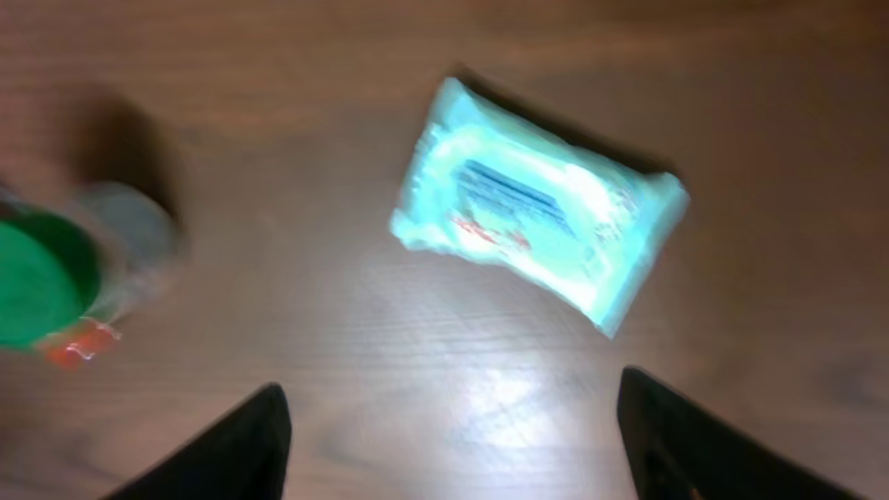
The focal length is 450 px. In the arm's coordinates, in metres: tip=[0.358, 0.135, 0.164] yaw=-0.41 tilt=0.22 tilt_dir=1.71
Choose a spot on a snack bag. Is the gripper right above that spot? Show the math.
Snack bag: pixel (520, 202)
Going straight down, the gripper lands at: (474, 247)
Error right in the picture ≈ 0.022 m
Error up in the picture ≈ 0.024 m
Picture right, in the arm's axes = (cos(yaw), sin(yaw)) = (cos(-0.41), sin(-0.41)) = (0.917, -0.399)
Picture up, in the arm's axes = (-sin(yaw), cos(yaw)) = (0.399, 0.917)
Move = error right × picture right + error up × picture up = 0.022 × (0.917, -0.399) + 0.024 × (0.399, 0.917) = (0.030, 0.013) m
New position = tip + move = (0.358, 0.135) + (0.030, 0.013) = (0.388, 0.148) m
Distance to move = √(0.030² + 0.013²) = 0.033 m
Lined up (within 0.02 m)? 0.033 ≥ 0.02, so no
